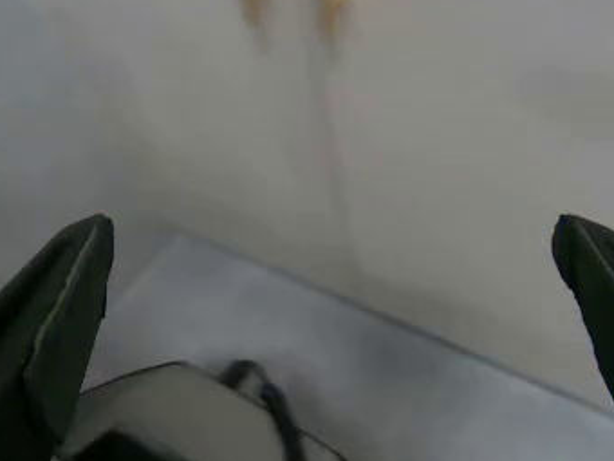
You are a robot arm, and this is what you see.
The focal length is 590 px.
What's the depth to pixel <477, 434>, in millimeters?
Approximately 777 mm.

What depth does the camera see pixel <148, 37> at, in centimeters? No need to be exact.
I'd say 66 cm.

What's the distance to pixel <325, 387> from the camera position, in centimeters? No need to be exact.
It's roughly 87 cm from the lens.

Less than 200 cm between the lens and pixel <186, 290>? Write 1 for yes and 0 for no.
1

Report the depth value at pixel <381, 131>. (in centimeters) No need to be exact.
56 cm, roughly.

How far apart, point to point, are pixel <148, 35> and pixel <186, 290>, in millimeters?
Close to 499 mm.

